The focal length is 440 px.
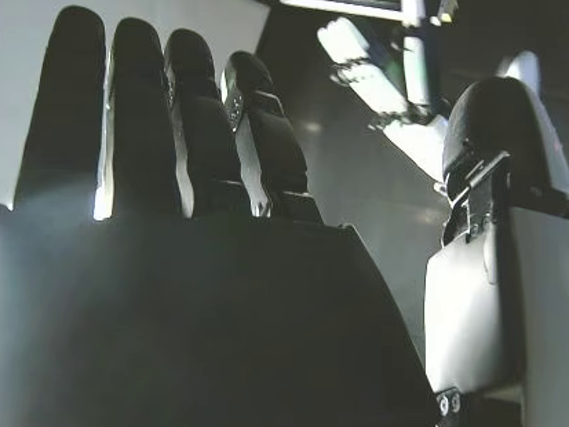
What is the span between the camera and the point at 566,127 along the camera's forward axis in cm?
74.3

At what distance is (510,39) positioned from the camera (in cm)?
73.0

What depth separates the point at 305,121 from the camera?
82.6 centimetres

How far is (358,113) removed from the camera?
80.5 cm
